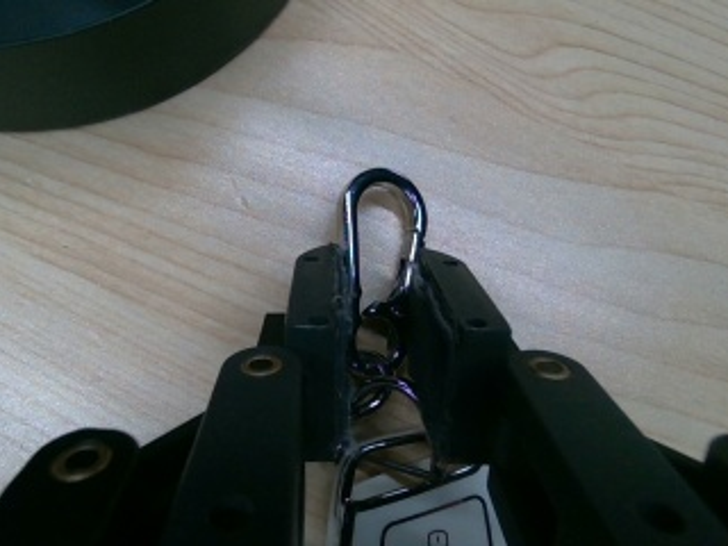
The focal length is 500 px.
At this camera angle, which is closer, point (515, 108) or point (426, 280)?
point (426, 280)

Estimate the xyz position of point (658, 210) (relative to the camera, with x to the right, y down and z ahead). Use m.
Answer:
(0.075, -0.016, 0.130)

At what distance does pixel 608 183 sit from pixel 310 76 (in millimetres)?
80

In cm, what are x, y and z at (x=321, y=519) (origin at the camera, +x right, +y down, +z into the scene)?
(-0.8, 4.4, 8.8)

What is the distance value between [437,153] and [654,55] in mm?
70

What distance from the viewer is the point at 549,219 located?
125mm

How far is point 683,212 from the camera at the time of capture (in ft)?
0.43

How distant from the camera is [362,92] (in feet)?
0.40

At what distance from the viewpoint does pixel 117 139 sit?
111 mm

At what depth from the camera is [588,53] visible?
13.6 centimetres

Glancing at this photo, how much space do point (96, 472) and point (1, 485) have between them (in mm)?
63

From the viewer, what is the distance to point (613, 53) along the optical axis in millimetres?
138

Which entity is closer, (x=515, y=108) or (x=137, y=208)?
(x=137, y=208)

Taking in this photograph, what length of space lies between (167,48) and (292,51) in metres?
0.03

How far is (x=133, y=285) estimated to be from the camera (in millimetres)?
105

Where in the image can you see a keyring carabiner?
(381,226)

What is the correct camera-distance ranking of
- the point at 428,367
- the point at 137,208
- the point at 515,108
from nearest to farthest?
the point at 428,367
the point at 137,208
the point at 515,108

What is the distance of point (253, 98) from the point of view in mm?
118
